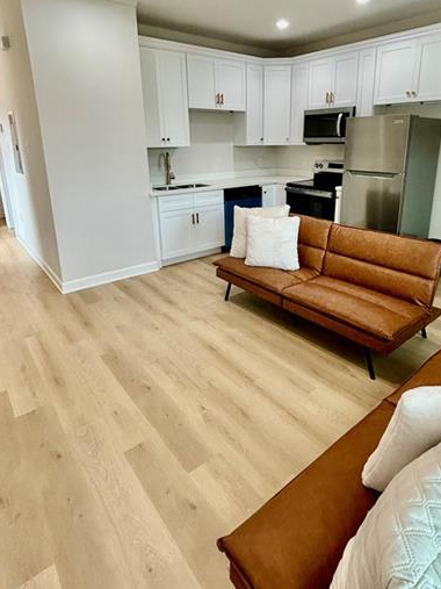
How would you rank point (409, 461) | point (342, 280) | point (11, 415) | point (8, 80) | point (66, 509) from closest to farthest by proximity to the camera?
point (409, 461), point (66, 509), point (11, 415), point (342, 280), point (8, 80)

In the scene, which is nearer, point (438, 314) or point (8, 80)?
point (438, 314)

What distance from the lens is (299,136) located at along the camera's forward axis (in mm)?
4620

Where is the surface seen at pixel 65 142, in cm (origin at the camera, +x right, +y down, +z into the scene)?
(-142, -143, 324)

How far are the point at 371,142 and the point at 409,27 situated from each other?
1455 millimetres

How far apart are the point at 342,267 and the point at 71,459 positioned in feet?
6.83

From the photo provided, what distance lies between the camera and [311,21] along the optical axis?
356 cm

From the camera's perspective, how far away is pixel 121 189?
3.70m

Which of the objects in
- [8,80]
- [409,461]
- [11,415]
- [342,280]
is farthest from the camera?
[8,80]

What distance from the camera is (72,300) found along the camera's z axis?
356 centimetres

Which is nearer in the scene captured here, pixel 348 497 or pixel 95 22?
pixel 348 497

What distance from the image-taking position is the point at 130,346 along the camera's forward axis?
9.18 feet

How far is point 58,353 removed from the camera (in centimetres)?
276

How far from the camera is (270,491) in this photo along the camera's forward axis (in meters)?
1.71

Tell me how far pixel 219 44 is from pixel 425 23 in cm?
262

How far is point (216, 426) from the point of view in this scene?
2.06 m

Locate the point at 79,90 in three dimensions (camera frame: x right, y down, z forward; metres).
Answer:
(-1.30, -1.91, 3.15)

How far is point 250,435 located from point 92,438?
32.4 inches

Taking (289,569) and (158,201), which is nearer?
(289,569)

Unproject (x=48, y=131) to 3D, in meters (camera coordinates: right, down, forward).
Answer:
(-1.53, -1.48, 3.13)

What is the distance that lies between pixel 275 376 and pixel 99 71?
3.15 metres

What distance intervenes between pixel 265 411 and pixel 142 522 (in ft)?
2.58

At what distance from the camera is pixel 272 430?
2.01 m
